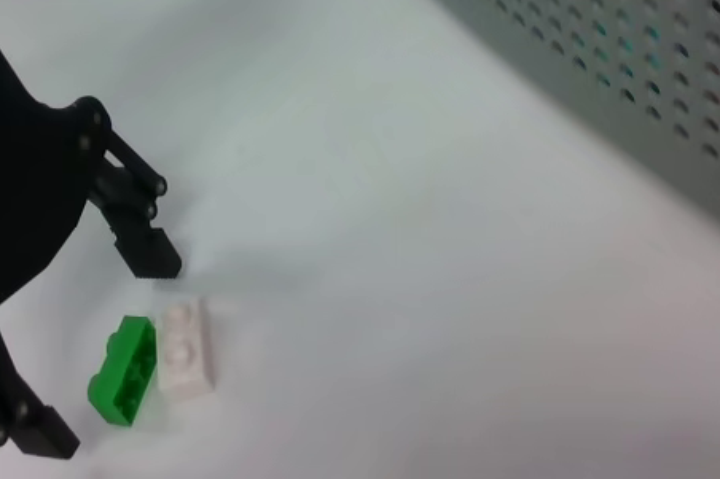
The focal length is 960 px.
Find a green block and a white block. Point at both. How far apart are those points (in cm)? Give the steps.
Green block: at (123, 368), depth ≈ 30.8 cm
White block: at (187, 344), depth ≈ 31.3 cm
Difference across the image ≈ 2.1 cm
Depth difference = 31.3 − 30.8 = 0.5 cm
Straight-line distance = √(difference across the image² + depth difference²) = √(2.1² + 0.5²) = 2.2 cm
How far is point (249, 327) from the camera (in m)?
0.321
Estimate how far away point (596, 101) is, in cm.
31.4
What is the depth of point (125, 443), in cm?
30.5
